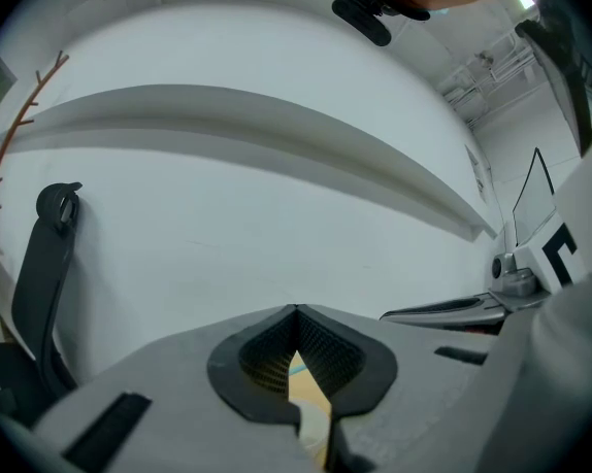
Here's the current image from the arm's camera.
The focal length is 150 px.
What's the z-distance of the point at (310, 211) from the camera? Report lengths in inches. Digits only.

20.8

Where along the depth axis is the point at (268, 258), counting from the camera? Report lengths in inches. Digits only.

18.7

Please report the distance between the lens and the point at (379, 212). Report lengths in inches. Digits only.

24.5

is the point at (379, 208) closer than 10 inches to the camera
True or false?

false

Determine whether the point at (282, 273) is positioned at a distance of less than 30 inches from the camera. True or false?

true

Estimate, in the real 3D scene, the distance from the point at (379, 212) to the point at (282, 273). Report lengths in inches. Digits only.

18.8

Camera-to-point at (363, 109) range? Report lengths in inches. Digits only.

18.0

